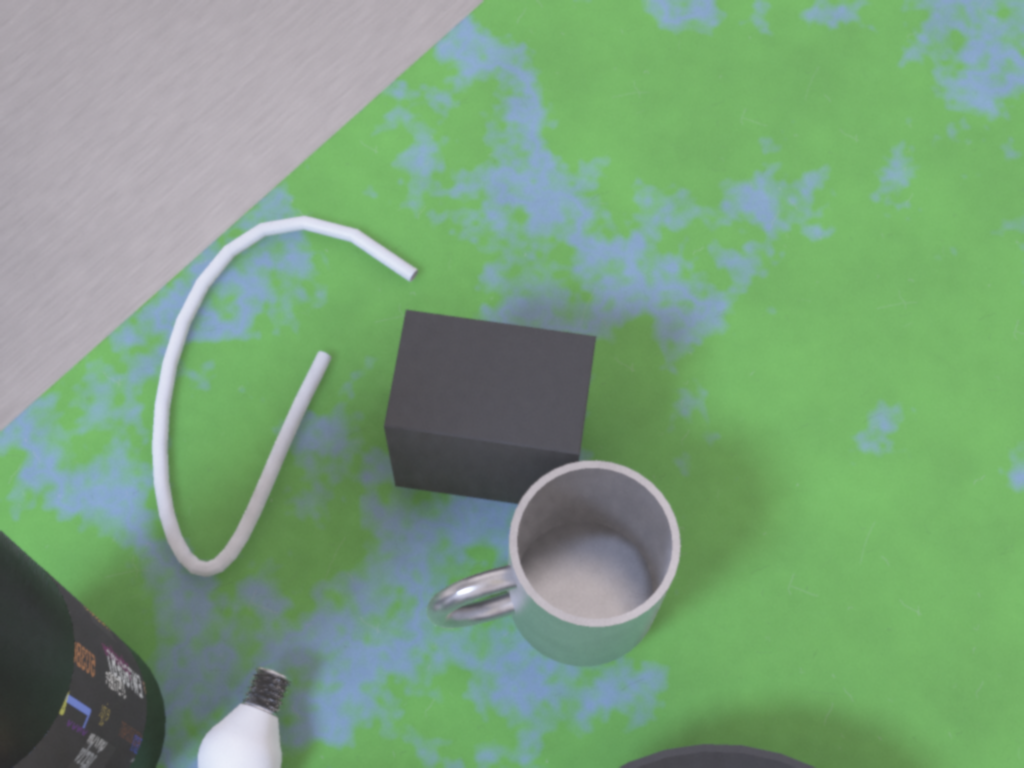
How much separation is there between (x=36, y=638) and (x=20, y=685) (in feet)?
0.049

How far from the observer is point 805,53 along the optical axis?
0.784 metres

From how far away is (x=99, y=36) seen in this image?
1756mm

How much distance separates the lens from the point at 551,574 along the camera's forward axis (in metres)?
0.681

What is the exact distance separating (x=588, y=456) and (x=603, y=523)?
0.035 m

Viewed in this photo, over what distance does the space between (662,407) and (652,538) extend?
8.4 centimetres

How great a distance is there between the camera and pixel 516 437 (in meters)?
0.620

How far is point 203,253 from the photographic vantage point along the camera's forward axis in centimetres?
73.9

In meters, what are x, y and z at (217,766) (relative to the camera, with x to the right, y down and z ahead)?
(-0.119, 0.155, 0.622)

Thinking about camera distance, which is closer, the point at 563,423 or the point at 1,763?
the point at 1,763

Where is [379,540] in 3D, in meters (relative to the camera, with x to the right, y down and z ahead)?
(-0.059, 0.070, 0.689)

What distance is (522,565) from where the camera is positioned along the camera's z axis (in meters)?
0.682

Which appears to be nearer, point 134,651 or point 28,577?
point 28,577

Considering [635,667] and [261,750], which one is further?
[635,667]

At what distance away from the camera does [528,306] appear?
28.80 inches

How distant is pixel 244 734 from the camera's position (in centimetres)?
62.7

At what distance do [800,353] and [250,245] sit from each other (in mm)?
267
